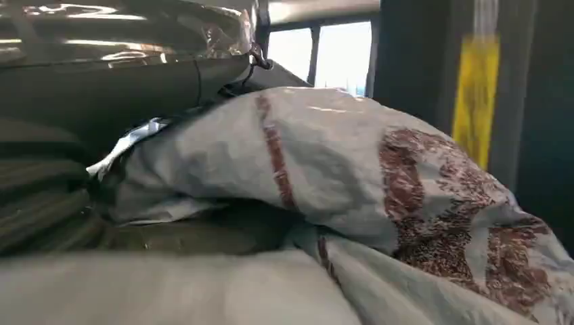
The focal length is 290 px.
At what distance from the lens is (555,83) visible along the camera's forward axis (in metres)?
0.173

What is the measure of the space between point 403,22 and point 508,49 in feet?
0.230

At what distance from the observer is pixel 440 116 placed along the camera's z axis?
7.83 inches

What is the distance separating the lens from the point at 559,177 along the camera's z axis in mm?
170

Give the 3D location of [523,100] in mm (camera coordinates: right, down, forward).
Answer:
(145, -39, 179)

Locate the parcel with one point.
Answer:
[339, 170]

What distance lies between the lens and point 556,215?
17.0cm

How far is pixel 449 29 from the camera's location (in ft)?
0.652

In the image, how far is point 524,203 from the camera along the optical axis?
0.577ft

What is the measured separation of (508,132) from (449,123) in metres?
0.034

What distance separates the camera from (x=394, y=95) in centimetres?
21.2

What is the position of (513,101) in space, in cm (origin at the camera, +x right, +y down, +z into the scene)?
(14.1, -3.9, 18.1)

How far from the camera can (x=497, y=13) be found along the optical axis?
7.35 inches

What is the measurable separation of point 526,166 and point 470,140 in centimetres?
3.5
